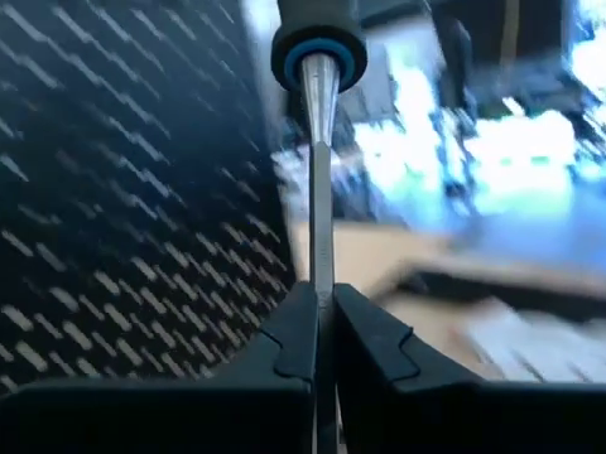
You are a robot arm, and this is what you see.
The 3D distance between the handle at pixel column 317, row 37 and the point at column 232, row 82 comes to 212 mm.
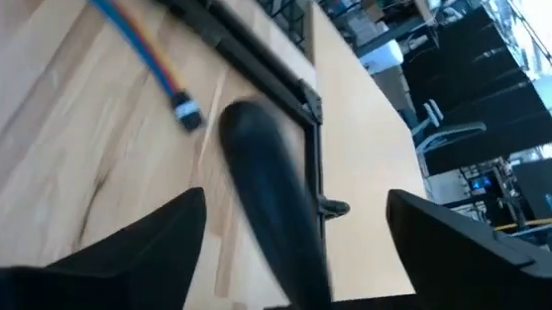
The 3D distance between the point at column 47, row 18 and the point at column 534, row 235 comes to 2588 mm.
